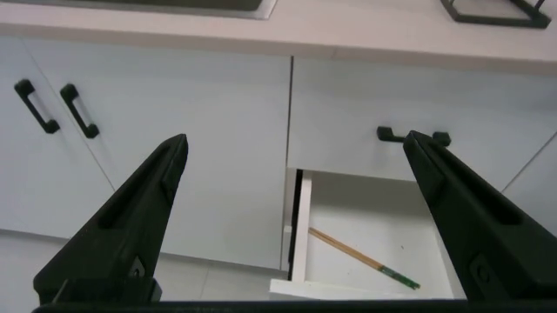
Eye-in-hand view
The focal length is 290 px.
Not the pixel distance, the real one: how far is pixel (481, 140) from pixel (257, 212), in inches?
17.1 in.

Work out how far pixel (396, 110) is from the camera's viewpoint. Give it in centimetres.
41.7 cm.

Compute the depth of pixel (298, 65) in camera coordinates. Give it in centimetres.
38.2 cm.

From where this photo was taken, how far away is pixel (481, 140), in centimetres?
43.6 cm.

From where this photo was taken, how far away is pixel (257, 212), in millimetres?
634 mm.

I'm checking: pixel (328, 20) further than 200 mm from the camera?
Yes.

